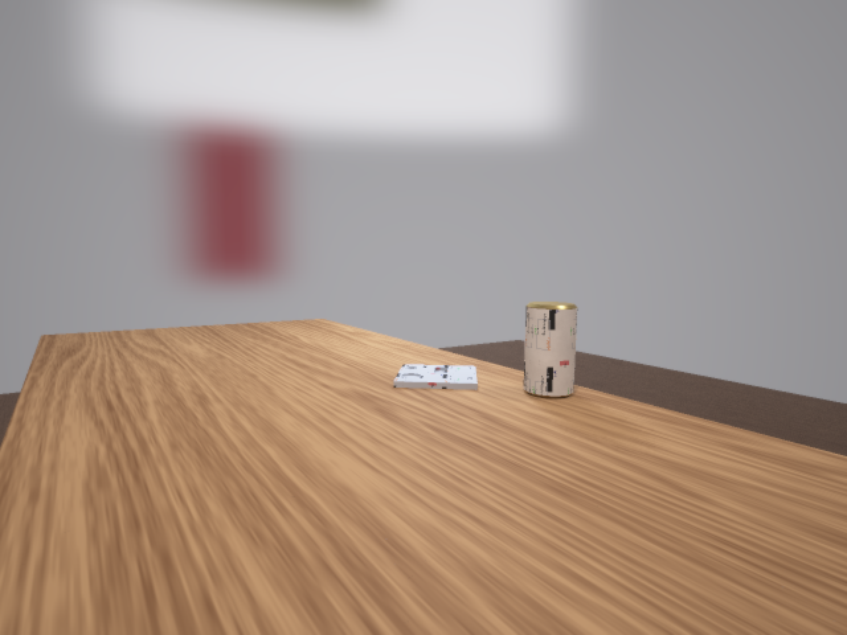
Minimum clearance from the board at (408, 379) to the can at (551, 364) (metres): 0.062
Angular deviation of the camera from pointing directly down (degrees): 83
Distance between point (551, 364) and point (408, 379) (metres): 0.200
